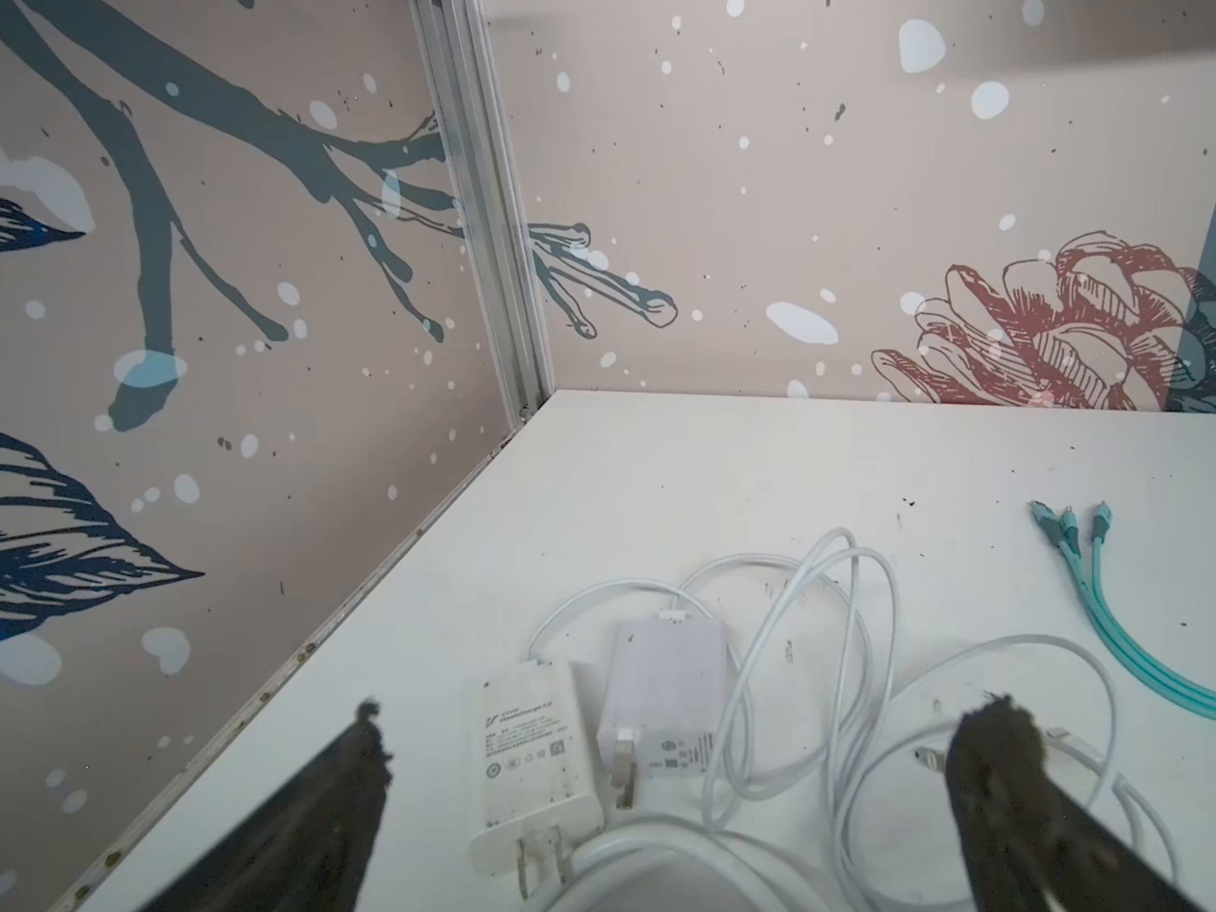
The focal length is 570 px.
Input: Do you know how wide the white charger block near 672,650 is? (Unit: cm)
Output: 4.8
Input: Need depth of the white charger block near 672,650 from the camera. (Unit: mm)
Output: 241
